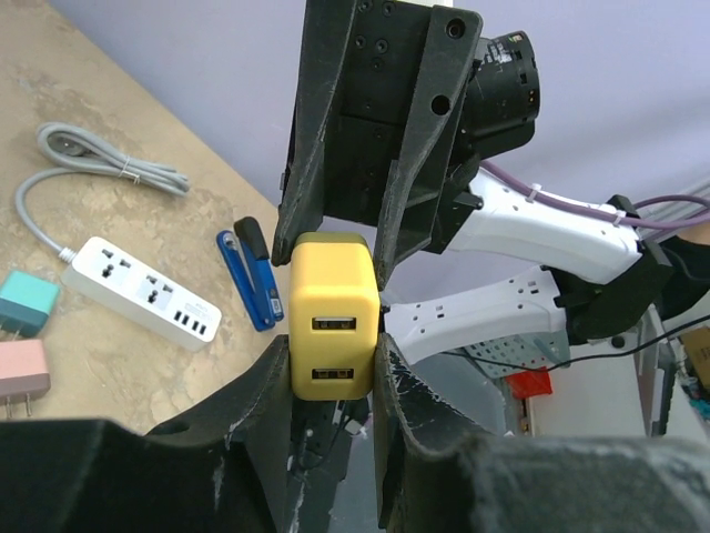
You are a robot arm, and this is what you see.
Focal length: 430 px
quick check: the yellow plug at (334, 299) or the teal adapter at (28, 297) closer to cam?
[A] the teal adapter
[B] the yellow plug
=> [B]
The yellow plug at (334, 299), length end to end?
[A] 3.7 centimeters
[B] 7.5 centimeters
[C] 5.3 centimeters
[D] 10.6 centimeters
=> [C]
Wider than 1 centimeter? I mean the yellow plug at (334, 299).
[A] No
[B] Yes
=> [B]
